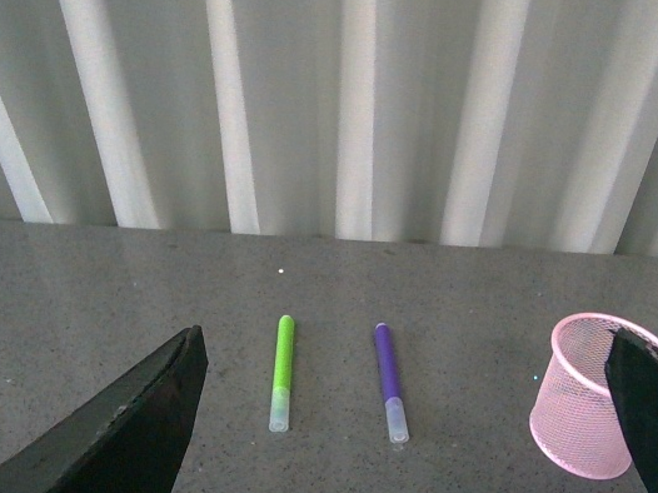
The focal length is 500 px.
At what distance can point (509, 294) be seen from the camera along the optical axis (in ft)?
1.890

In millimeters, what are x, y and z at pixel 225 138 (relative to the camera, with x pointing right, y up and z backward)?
(-124, 131, -612)

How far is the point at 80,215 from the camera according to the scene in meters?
0.725

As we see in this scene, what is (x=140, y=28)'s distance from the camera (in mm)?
566

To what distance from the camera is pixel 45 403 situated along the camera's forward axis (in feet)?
1.447

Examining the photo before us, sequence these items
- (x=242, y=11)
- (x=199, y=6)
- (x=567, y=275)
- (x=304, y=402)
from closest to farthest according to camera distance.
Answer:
(x=304, y=402), (x=242, y=11), (x=199, y=6), (x=567, y=275)

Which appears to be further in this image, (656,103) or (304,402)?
(656,103)

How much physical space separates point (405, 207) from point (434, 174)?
0.187ft

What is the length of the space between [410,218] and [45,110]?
1.590ft

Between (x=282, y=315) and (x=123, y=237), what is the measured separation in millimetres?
275

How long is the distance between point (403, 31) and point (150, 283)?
15.75 inches

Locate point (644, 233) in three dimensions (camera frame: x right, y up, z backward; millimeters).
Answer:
(446, 18, -676)

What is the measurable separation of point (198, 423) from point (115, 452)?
1.240 ft

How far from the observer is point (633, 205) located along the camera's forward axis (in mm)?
642

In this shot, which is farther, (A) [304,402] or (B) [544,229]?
(B) [544,229]

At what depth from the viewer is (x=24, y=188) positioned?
2.211 feet

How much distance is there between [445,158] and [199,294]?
0.344m

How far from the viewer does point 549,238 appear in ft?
2.258

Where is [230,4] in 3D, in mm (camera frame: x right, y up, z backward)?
(-99, 246, -510)

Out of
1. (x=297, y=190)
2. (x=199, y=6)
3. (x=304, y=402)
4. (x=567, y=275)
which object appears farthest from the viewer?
(x=297, y=190)

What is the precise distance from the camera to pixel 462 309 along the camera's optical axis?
552 millimetres

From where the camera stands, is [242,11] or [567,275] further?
[567,275]

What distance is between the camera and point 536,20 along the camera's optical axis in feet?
1.680
